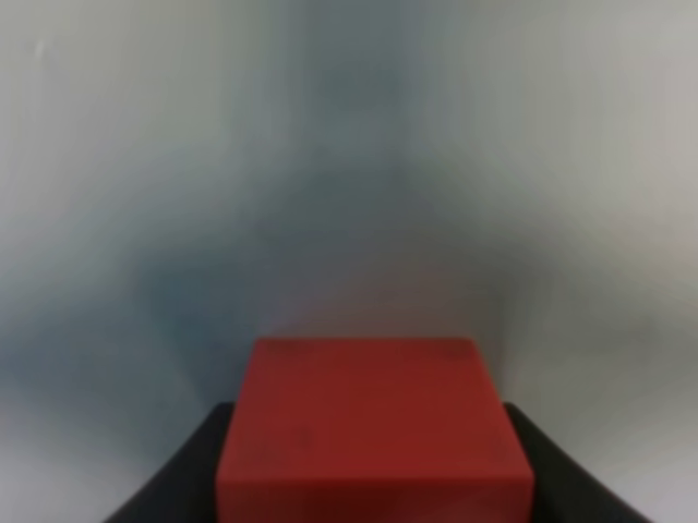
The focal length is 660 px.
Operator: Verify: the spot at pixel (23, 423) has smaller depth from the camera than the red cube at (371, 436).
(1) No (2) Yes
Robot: (1) No
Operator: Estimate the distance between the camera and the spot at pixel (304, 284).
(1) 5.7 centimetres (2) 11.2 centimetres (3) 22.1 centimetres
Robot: (2) 11.2 centimetres
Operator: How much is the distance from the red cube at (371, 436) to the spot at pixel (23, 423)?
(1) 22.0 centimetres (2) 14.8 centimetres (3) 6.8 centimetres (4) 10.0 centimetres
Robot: (3) 6.8 centimetres
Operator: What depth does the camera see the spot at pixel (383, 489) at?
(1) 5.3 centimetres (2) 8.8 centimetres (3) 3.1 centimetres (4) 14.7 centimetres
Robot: (2) 8.8 centimetres
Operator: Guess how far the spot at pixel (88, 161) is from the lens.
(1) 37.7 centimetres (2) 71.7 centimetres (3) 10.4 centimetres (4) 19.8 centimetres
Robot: (3) 10.4 centimetres
